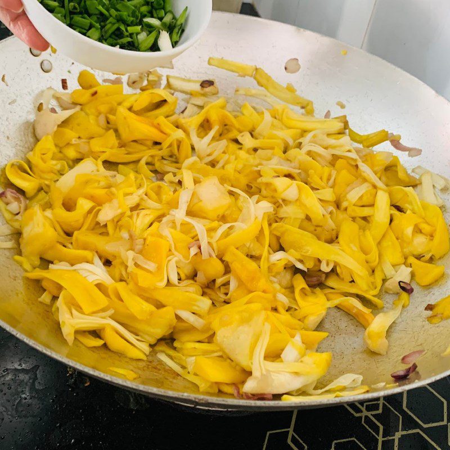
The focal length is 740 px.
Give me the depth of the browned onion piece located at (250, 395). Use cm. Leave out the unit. 50.2
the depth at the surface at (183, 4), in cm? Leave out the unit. 59.1
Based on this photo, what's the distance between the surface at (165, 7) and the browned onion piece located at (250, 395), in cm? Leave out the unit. 31.6
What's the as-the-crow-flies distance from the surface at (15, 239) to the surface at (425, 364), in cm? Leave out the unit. 33.9
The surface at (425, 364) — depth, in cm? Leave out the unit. 53.9
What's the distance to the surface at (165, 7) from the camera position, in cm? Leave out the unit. 59.9
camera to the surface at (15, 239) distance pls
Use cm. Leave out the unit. 60.6
